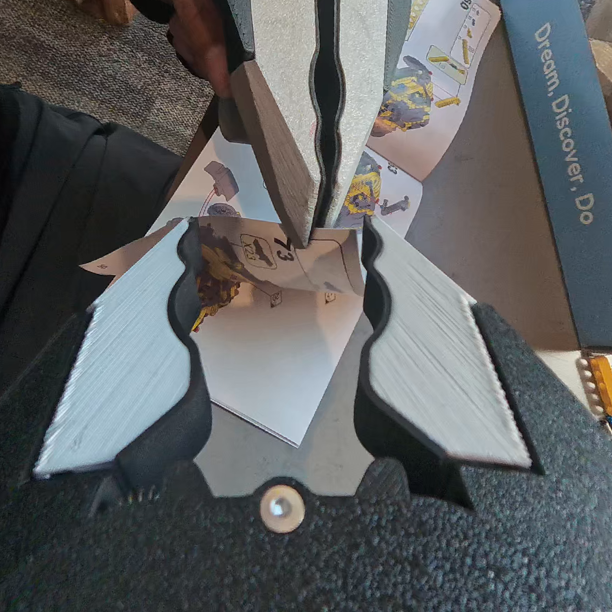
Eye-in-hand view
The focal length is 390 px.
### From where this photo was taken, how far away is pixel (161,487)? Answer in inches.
Approx. 2.8 in.

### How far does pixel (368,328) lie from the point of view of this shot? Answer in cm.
Approx. 23.7 cm.

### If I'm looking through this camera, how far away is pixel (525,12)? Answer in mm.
Approx. 282 mm.

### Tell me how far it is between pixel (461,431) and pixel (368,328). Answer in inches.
Approx. 6.6 in.

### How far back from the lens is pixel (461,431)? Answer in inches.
Approx. 2.8 in.

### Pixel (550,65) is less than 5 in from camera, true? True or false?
False.

